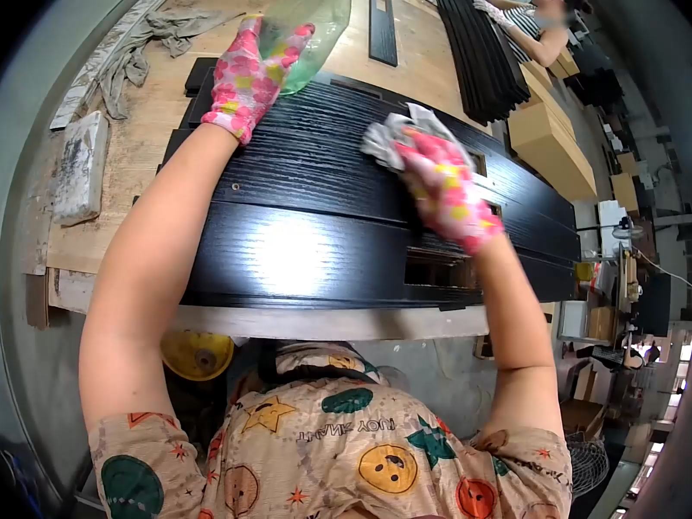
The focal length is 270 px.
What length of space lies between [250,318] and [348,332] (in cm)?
19.3

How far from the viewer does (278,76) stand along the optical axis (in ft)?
0.633

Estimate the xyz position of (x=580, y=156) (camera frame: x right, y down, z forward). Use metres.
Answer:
(2.156, -1.001, 1.615)

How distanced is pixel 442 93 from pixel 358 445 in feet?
2.888

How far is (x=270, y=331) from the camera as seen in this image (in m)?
0.468

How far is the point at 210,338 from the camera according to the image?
0.797m

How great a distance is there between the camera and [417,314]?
597 millimetres

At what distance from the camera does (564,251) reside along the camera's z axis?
1.073 meters

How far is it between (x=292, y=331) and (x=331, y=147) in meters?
0.335

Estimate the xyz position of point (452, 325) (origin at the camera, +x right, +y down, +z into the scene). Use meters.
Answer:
(0.271, 0.168, 0.631)

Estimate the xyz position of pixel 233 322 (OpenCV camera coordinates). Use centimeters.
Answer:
(-20.7, 11.3, 44.9)

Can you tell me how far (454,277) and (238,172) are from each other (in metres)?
0.349

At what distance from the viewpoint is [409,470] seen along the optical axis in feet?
0.509

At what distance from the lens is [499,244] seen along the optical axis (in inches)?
9.82

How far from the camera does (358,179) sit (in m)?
0.294

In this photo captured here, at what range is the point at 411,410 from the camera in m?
0.218

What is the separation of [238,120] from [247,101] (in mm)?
18
